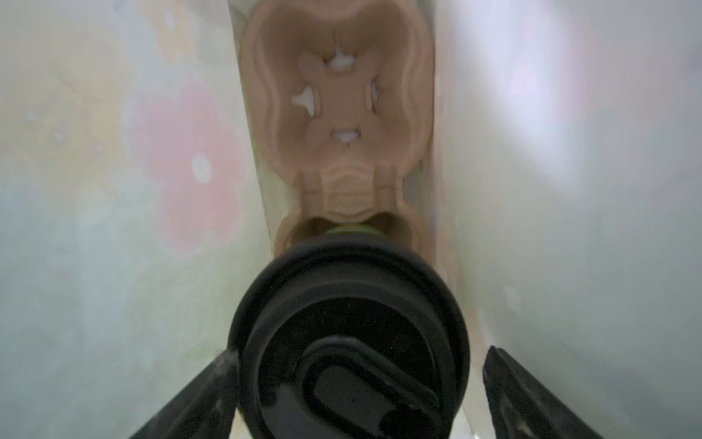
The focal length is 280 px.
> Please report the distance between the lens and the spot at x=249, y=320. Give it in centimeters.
10.5 centimetres.
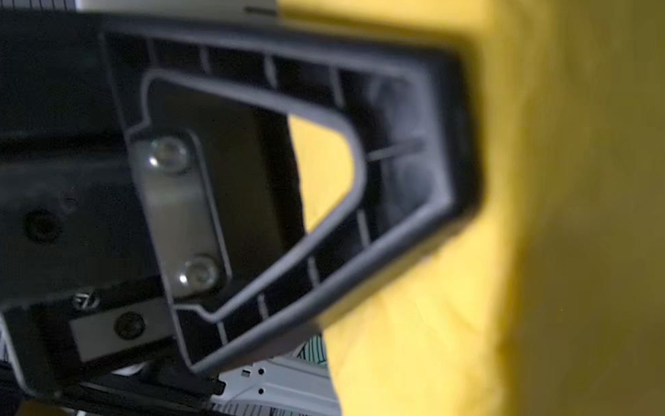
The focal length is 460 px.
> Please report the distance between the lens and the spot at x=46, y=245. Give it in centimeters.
11.2 centimetres.
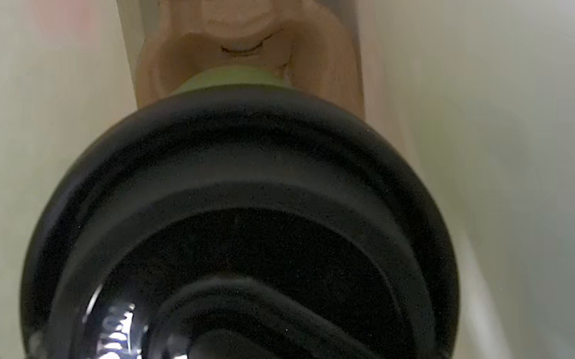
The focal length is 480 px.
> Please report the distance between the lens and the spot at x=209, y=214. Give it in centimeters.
8.1 centimetres.
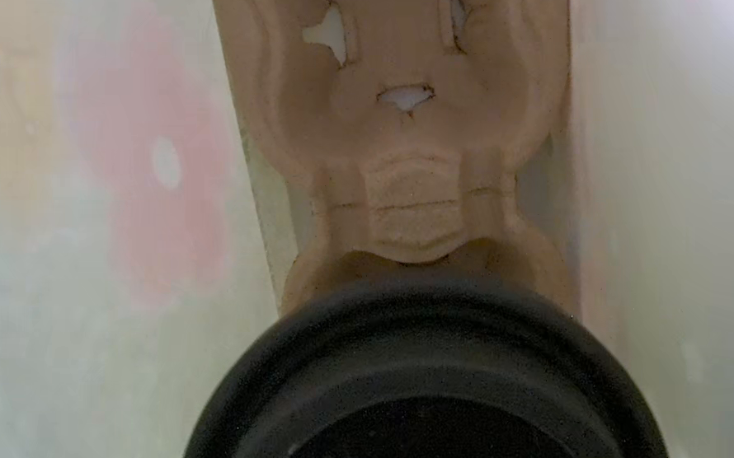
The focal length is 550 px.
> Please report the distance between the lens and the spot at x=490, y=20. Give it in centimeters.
17.5 centimetres.
